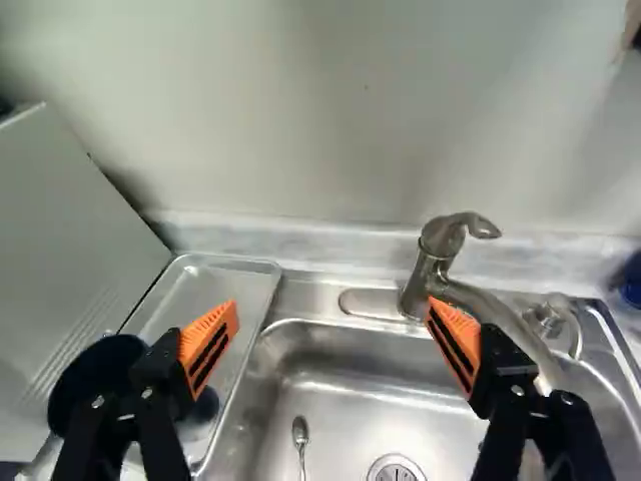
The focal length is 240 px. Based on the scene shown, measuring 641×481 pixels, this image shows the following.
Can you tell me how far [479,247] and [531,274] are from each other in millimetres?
116

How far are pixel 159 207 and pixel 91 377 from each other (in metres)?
0.349

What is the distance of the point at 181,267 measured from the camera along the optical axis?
49.8 centimetres

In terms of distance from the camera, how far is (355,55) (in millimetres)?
252

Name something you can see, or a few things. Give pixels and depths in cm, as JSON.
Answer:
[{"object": "shallow grey rectangular tray", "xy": [233, 274], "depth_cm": 48.9}]

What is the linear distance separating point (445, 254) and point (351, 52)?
0.796 feet

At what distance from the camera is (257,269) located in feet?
1.564

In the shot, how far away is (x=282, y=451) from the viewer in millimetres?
454

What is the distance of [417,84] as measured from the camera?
26.2 centimetres

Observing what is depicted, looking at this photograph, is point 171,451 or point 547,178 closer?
point 171,451

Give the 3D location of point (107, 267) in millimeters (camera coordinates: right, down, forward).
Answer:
(-341, 26, 365)

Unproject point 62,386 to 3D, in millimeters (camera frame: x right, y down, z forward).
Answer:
(-241, 123, 208)

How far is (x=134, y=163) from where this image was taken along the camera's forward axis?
0.410 meters

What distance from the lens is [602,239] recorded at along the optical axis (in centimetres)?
36.3

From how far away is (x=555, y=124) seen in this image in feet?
0.878

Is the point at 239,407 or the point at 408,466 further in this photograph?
the point at 408,466

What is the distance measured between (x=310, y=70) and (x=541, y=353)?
1.107 ft

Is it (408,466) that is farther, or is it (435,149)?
(408,466)
